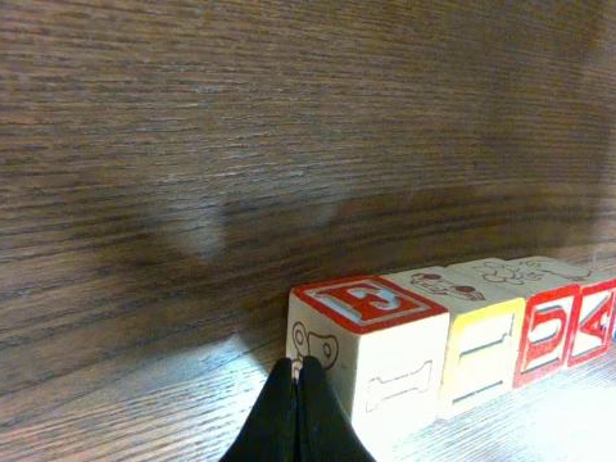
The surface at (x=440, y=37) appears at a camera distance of 0.121 meters.
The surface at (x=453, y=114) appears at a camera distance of 0.130 meters.
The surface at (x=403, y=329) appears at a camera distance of 0.091 meters.
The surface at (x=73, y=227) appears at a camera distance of 0.081 meters.
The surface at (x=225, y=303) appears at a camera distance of 0.101 meters.
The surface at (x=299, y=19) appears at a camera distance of 0.097 meters.
